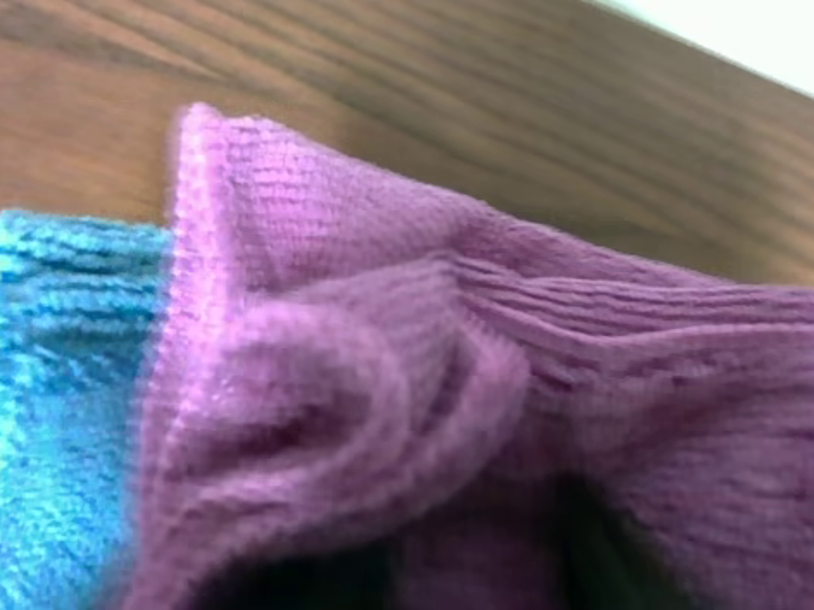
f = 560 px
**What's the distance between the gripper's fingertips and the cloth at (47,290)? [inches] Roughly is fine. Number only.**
3

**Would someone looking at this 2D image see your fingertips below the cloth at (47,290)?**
yes

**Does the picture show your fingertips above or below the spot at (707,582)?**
above

